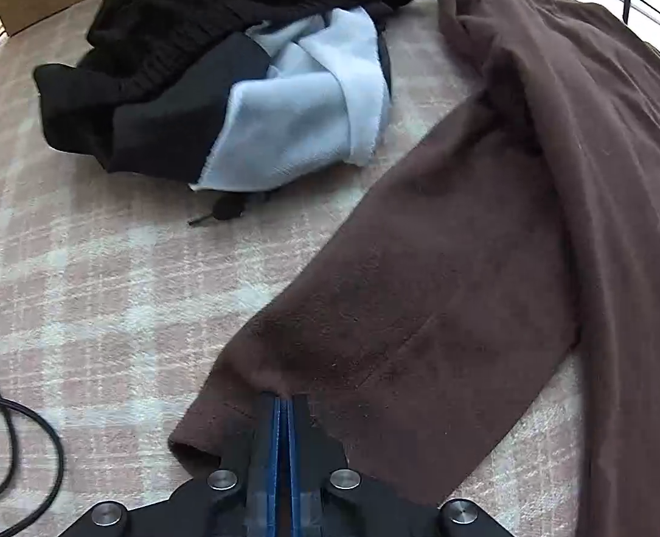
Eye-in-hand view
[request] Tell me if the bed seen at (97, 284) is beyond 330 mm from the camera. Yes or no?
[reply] no
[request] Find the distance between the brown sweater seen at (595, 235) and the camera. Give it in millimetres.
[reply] 141 mm
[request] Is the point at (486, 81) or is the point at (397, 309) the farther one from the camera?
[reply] the point at (486, 81)
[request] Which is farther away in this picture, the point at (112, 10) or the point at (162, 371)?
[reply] the point at (112, 10)
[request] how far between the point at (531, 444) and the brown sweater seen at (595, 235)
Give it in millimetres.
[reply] 97 mm
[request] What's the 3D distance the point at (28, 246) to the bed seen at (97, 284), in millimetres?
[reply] 54 mm
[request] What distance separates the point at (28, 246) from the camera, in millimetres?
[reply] 142 mm
